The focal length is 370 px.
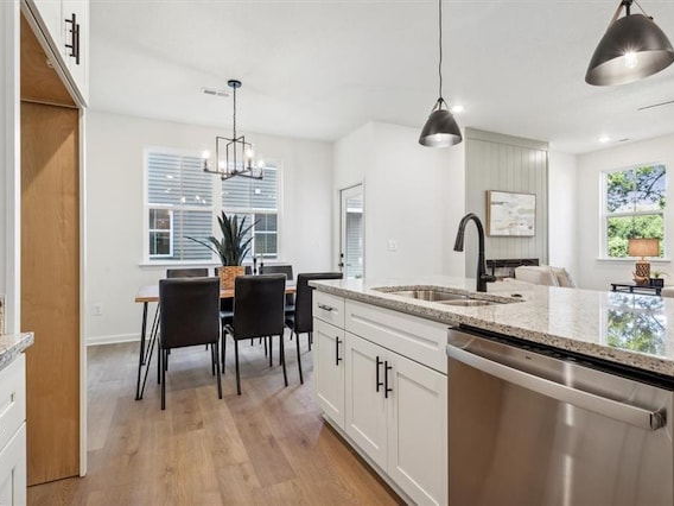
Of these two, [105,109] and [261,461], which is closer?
[261,461]

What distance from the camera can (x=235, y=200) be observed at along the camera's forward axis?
197 inches

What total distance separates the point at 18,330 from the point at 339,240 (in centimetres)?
451

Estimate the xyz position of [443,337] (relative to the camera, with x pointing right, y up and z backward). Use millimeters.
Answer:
(375, -300, -1299)

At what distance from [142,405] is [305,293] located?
4.65 ft

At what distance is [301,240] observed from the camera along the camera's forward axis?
17.5 ft

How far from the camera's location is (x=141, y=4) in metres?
2.39

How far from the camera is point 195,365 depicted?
11.3 ft

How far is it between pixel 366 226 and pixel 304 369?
2.09m

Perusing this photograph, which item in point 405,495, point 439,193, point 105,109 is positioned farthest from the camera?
point 439,193

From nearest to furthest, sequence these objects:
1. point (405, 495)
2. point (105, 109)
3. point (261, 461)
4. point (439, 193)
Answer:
point (405, 495) < point (261, 461) < point (105, 109) < point (439, 193)

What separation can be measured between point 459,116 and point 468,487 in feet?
14.0

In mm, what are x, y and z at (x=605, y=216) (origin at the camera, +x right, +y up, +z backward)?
(4338, 584, -5923)

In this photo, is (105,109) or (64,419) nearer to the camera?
(64,419)

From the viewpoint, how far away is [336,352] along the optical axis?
6.70 feet

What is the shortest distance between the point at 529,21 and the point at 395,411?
9.10ft

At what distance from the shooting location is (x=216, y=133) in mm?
4814

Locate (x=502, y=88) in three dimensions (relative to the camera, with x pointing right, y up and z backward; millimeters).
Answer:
(1668, 1656, -3701)

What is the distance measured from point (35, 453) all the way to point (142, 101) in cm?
345

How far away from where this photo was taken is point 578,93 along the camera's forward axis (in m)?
3.79

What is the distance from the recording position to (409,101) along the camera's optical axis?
4.00 m

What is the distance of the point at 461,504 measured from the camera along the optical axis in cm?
123
